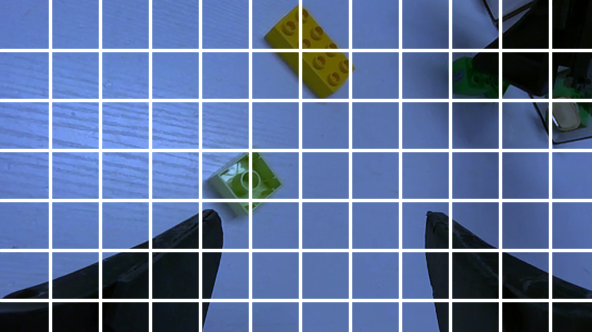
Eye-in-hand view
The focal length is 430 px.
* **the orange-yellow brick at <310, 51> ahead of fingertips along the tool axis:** 0.181 meters
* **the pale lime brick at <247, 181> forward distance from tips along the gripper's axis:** 0.087 meters
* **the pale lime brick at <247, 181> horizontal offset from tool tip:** left: 0.053 meters
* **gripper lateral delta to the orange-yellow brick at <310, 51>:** left: 0.016 meters
